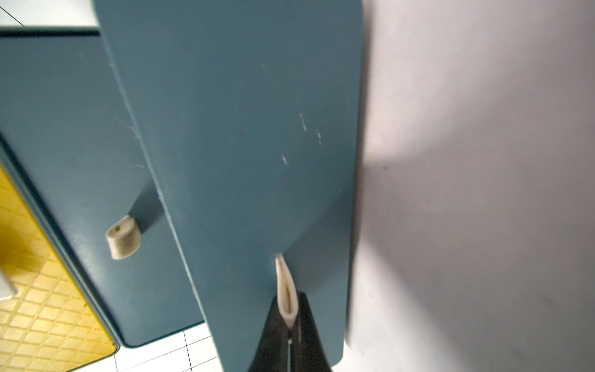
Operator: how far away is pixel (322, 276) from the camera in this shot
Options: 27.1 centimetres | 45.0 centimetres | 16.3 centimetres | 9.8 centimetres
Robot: 9.8 centimetres
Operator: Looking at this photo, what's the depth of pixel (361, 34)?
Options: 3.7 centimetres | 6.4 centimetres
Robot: 6.4 centimetres
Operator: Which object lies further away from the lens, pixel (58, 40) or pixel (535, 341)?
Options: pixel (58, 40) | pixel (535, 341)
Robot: pixel (58, 40)
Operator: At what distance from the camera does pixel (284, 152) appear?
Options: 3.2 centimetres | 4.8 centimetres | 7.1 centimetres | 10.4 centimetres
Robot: 7.1 centimetres
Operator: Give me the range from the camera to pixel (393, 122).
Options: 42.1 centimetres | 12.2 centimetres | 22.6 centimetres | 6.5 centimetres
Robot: 6.5 centimetres
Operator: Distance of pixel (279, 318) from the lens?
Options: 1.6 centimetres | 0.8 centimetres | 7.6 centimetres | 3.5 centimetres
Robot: 7.6 centimetres
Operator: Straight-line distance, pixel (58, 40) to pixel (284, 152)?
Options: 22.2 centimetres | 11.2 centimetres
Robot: 11.2 centimetres
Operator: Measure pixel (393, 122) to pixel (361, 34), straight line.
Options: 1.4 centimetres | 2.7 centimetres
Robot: 2.7 centimetres
